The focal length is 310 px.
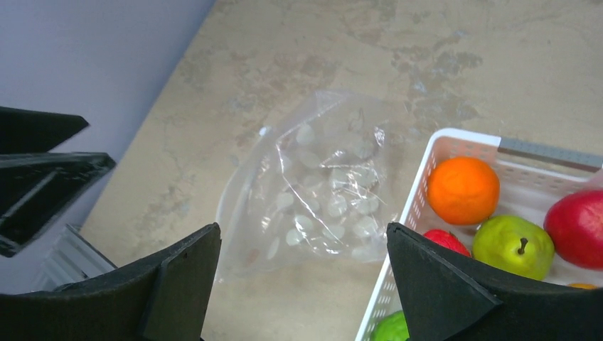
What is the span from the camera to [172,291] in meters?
0.094

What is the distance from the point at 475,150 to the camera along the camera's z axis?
324 millimetres

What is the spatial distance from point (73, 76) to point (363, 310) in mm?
638

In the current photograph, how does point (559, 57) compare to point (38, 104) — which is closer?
point (559, 57)

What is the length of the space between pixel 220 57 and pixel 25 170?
510mm

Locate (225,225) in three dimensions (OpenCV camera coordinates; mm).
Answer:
(-131, 82, 496)

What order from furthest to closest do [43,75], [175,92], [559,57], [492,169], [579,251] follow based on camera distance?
[175,92]
[43,75]
[559,57]
[492,169]
[579,251]

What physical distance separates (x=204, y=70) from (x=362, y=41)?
1.112 feet

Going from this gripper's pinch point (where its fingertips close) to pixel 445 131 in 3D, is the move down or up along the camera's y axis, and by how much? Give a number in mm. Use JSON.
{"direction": "up", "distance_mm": 72}

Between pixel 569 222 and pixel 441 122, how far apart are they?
19.0 cm

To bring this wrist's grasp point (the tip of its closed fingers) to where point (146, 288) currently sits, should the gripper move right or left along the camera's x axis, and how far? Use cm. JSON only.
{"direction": "left", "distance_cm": 4.0}

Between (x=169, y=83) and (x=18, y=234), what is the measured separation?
1.795 feet

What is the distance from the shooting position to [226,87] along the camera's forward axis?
608 millimetres

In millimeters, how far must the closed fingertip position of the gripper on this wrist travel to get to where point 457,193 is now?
227

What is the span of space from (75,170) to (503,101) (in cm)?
46.7

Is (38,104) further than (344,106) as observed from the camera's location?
Yes

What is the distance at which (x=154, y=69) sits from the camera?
68.5 centimetres

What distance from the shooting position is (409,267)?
11.7 centimetres

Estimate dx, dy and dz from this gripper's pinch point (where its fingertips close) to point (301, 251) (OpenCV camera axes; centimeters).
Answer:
(-0.7, 8.2, 28.6)

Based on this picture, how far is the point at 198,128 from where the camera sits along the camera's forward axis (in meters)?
0.599

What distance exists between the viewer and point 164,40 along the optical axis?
684mm

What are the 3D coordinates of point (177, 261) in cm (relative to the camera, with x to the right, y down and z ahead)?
(-4.2, 2.8, 9.8)

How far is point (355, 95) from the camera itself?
0.487m

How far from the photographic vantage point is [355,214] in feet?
1.383

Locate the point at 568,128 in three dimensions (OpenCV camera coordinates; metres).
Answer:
(0.307, -0.054, 0.359)

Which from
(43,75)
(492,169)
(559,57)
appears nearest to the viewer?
(492,169)

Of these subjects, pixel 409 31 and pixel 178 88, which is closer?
pixel 409 31
